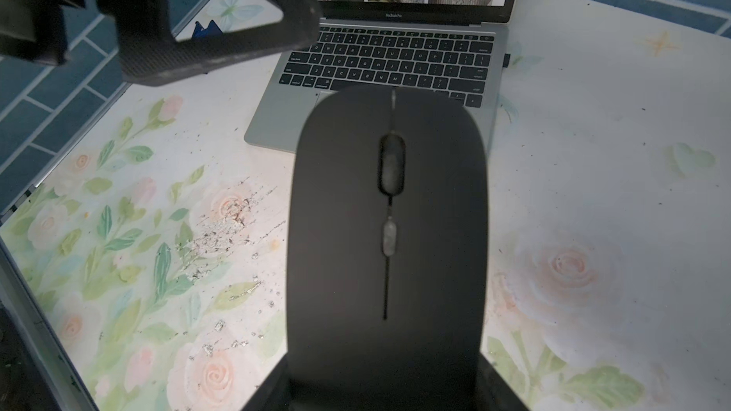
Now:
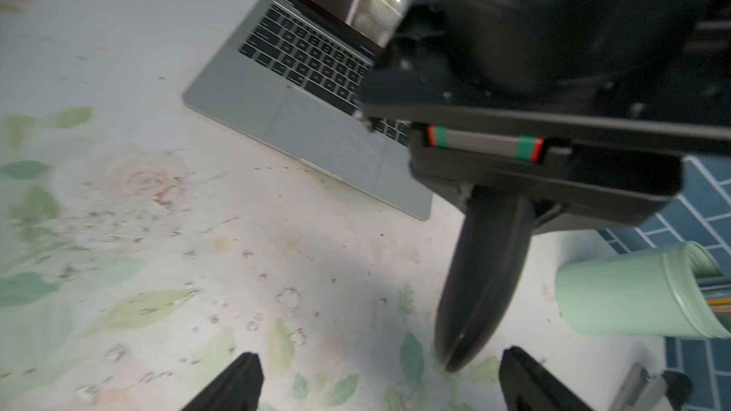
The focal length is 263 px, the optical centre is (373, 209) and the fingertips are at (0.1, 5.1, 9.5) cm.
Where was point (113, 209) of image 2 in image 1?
[215, 230]
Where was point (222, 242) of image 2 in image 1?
[275, 244]
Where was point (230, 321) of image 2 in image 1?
[281, 306]
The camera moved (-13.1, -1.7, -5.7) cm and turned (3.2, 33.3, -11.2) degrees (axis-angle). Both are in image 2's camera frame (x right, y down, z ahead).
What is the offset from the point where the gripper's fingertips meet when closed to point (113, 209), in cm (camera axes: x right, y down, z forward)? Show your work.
In image 1: (215, 230)
Lens distortion: small
Without the rotation = (215, 230) rotated by (-3.2, -33.3, 11.2) degrees = (-180, 186)
Shift in x = -180 − 113 = -293 px
Pixels from centre = -180 − 373 = -553 px
Depth = (focal length × move right − pixels from centre × move ahead) / shift = (263 × (-13.1) − (-553) × (-5.7)) / (-293) = (-3445.3 − 3152.1) / (-293) = -6597.4 / (-293) = 22.5 cm
Right of the camera ≈ -22.4 cm
Down from the camera ≈ 0.0 cm
From the fingertips = (right, down, depth) − fingertips = (-22.4, 0.0, 22.5) − (0.1, 5.1, 9.5) = (-22.5, -5.1, 13.0) cm
Between the fingers? no
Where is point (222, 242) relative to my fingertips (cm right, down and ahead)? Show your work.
In image 1: (275, 244)
Lens distortion: small
Without the rotation = (275, 244) rotated by (-3.2, -33.3, 11.2) degrees = (0, 232)
Shift in x = 0 − 222 = -222 px
Pixels from centre = 0 − 373 = -373 px
Depth = (focal length × move right − pixels from centre × move ahead) / shift = (263 × (-13.1) − (-373) × (-5.7)) / (-222) = (-3445.3 − 2126.1) / (-222) = -5571.4 / (-222) = 25.1 cm
Right of the camera ≈ -14.5 cm
Down from the camera ≈ 3.0 cm
From the fingertips = (right, down, depth) − fingertips = (-14.5, 3.0, 25.1) − (0.1, 5.1, 9.5) = (-14.6, -2.1, 15.6) cm
Between the fingers? no
